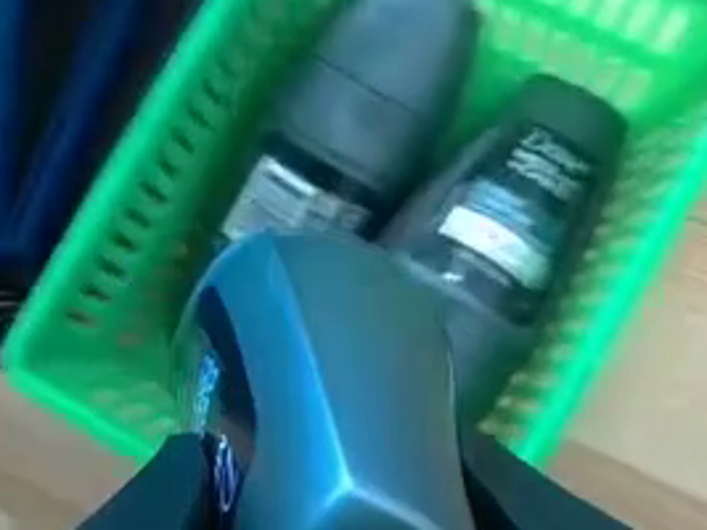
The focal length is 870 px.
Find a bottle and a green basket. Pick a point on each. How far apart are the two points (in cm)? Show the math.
Bottle: at (488, 234), depth ≈ 19.7 cm
Green basket: at (612, 17), depth ≈ 20.2 cm
Gap in the image plane ≈ 6.0 cm
Depth gap = 20.2 − 19.7 = 0.5 cm
Total distance = √(gap in the image plane² + depth gap²) = √(6.0² + 0.5²) = 6.0 cm
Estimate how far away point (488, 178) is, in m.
0.204
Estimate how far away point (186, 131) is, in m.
0.206
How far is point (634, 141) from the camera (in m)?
0.218
